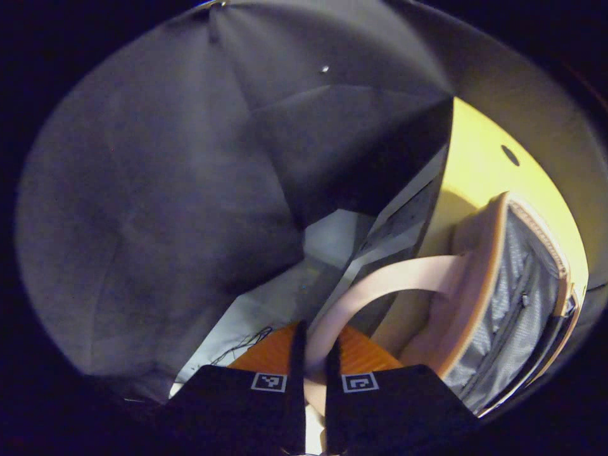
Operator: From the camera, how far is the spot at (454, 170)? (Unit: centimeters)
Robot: 19 cm
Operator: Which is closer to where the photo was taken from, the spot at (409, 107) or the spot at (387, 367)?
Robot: the spot at (387, 367)
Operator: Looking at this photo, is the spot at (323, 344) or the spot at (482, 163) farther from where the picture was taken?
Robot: the spot at (482, 163)
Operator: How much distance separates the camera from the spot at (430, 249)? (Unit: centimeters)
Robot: 16 cm
